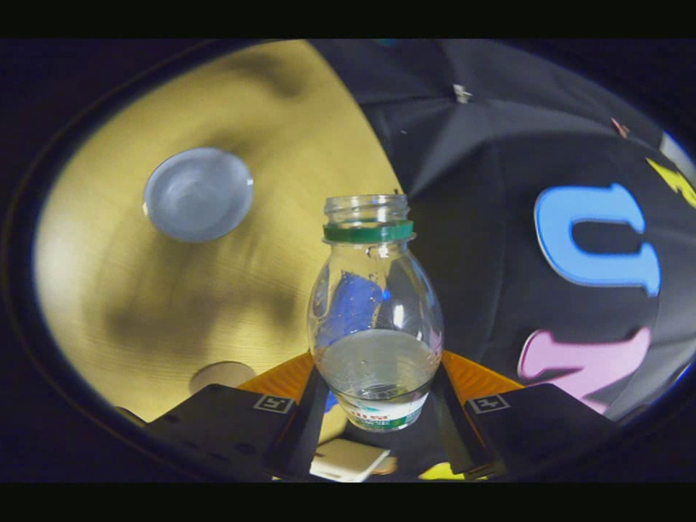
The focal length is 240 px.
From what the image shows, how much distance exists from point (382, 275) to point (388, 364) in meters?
0.04

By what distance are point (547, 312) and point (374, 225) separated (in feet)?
1.30

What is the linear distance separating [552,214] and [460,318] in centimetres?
29.7

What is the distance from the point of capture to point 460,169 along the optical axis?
41.9 cm

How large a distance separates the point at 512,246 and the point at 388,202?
1.323ft

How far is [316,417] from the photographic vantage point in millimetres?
80

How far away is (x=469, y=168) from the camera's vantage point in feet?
1.33

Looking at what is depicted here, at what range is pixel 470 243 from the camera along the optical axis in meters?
0.42

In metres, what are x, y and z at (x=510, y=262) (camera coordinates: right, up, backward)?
(0.299, -0.002, -0.352)

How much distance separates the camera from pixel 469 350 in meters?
0.34

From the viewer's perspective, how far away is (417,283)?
0.09 meters

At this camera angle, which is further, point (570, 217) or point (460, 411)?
point (570, 217)

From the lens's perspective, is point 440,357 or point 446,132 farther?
point 446,132

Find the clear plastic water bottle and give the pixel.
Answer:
(375,318)

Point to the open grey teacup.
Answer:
(198,194)

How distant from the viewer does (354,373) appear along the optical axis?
87mm

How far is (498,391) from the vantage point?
6.6 cm

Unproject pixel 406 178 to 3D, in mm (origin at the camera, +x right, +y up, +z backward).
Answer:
(136, 228, -517)

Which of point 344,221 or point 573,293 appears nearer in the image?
point 344,221
